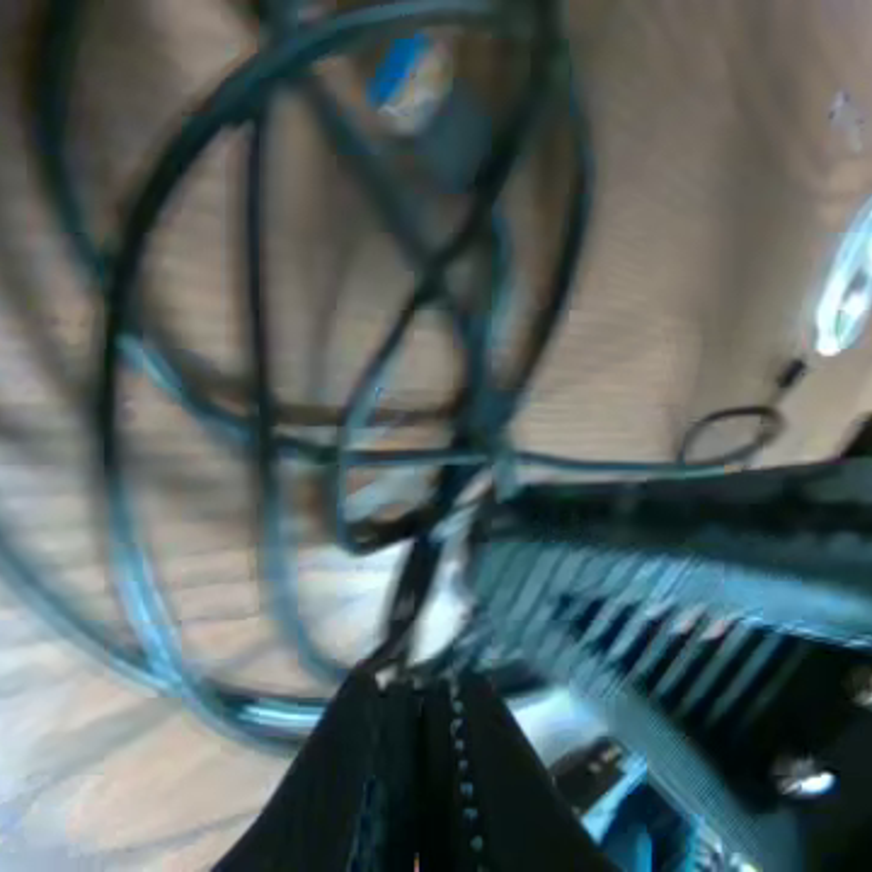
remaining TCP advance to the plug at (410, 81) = 111 mm
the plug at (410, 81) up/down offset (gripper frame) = up 67 mm
